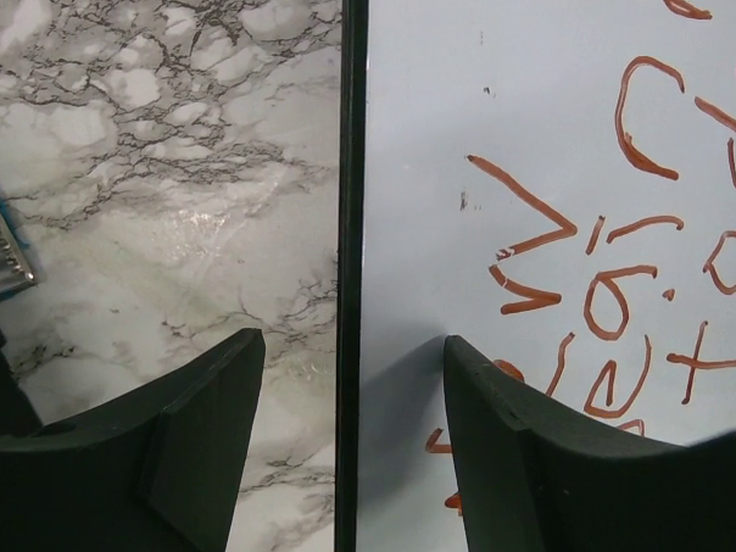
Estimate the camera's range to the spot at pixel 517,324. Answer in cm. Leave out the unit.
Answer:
16
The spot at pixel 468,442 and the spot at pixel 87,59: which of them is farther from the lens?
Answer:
spot at pixel 87,59
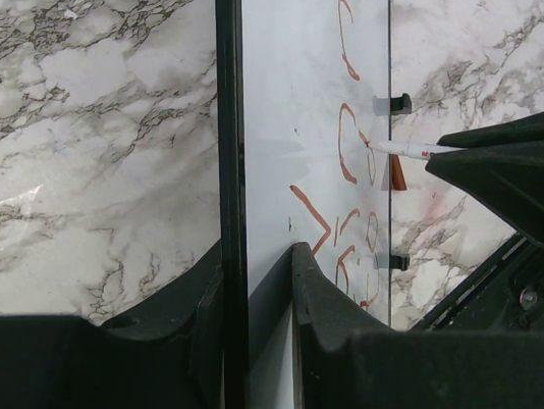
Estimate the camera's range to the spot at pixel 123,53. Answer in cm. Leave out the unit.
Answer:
29
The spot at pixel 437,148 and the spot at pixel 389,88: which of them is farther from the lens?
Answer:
spot at pixel 389,88
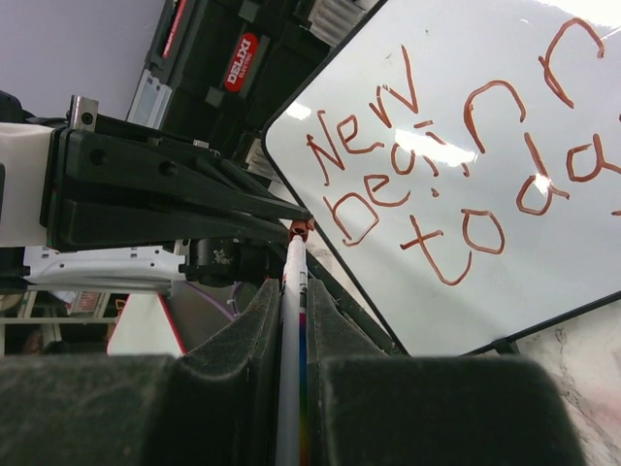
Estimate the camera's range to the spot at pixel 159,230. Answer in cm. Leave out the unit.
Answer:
20
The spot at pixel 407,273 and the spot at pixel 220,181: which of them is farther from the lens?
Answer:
spot at pixel 407,273
